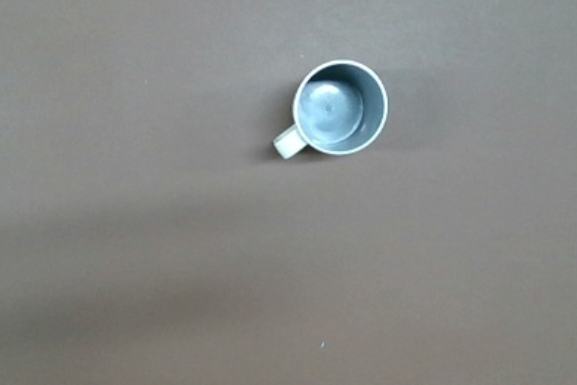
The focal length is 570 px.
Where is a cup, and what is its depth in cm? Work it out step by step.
Pixel: (339, 105)
Edge pixels: (327, 63), (332, 154)
Apparent size = sqrt((332 - 327)**2 + (154 - 63)**2) = 91 px
Real size ~ 8.9 cm
Depth = focal length * real size / apparent size = 570 * 8.9 / 91 = 55.7 cm
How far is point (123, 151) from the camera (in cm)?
60.2
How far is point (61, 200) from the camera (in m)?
0.611
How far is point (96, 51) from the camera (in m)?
0.583
